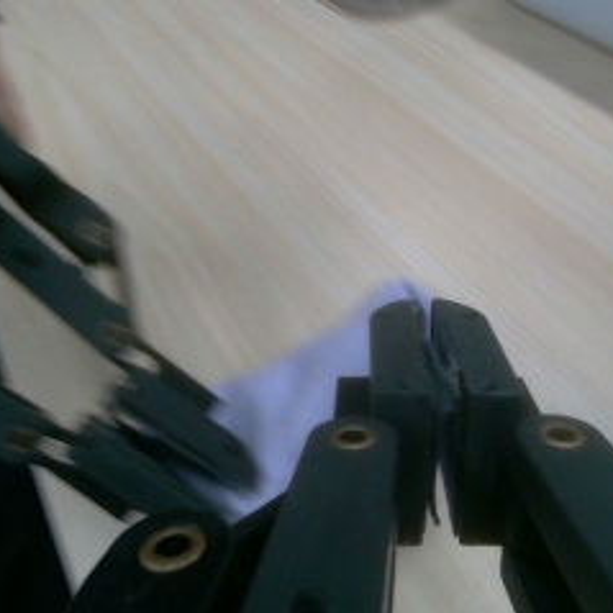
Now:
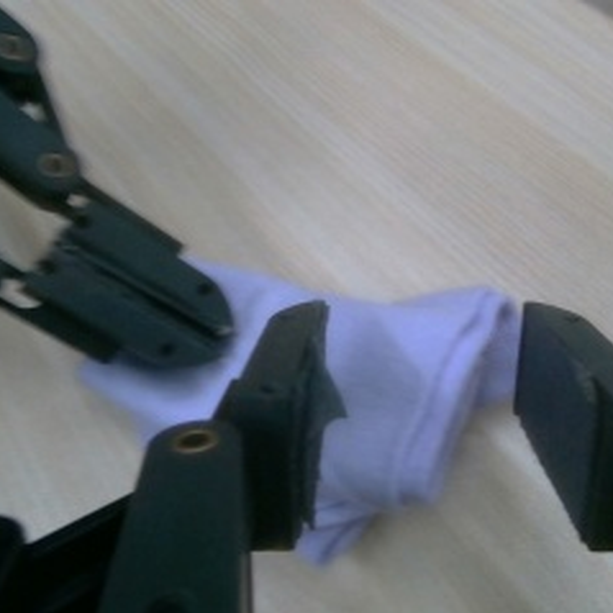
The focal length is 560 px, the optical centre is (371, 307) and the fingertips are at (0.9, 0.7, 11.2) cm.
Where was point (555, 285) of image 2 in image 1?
[559, 354]
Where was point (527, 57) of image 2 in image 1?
[545, 155]
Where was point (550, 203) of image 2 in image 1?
[558, 281]
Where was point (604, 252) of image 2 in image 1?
[604, 326]
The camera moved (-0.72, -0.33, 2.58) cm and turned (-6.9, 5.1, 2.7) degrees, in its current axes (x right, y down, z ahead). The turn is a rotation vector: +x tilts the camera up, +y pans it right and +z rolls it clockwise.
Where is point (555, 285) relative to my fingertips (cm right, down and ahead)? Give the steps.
Same point in image 1: (559, 354)
Lens distortion: small
With the camera's turn undone = (559, 354) rotated by (6.9, -5.1, -2.7) degrees = (505, 279)
Shift in x = 505 - 555 = -50 px
Pixels from centre = 505 - 371 = 134 px
Depth = (focal length * move right - pixels from centre * move ahead) / shift = (560 * (-0.72) - 134 * 2.58) / (-50) = (-403.2 - 345.72) / (-50) = -748.92 / (-50) = 15.0 cm
Right of the camera = (x - centre x) * depth / focal length = (555 - 371) * 15.0 / 560 = 4.9 cm
Down from the camera = (y - centre y) * depth / focal length = (285 - 307) * 15.0 / 560 = -0.6 cm
Offset = (right, down, depth) - fingertips = (4.9, -0.6, 15.0) - (0.9, 0.7, 11.2) = (4.0, -1.3, 3.8) cm
Between the fingers? no
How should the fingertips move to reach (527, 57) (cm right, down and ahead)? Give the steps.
Same point in image 1: (545, 155)
Lens distortion: small
With the camera's turn undone = (545, 155) rotated by (6.9, -5.1, -2.7) degrees = (489, 77)
Shift in x = 489 - 527 = -38 px
Pixels from centre = 489 - 371 = 118 px
Depth = (focal length * move right - pixels from centre * move ahead) / shift = (560 * (-0.72) - 118 * 2.58) / (-38) = (-403.2 - 304.44) / (-38) = -707.64 / (-38) = 18.6 cm
Right of the camera = (x - centre x) * depth / focal length = (527 - 371) * 18.6 / 560 = 5.2 cm
Down from the camera = (y - centre y) * depth / focal length = (57 - 307) * 18.6 / 560 = -8.3 cm
Offset = (right, down, depth) - fingertips = (5.2, -8.3, 18.6) - (0.9, 0.7, 11.2) = (4.3, -9.0, 7.4) cm
Between the fingers? no
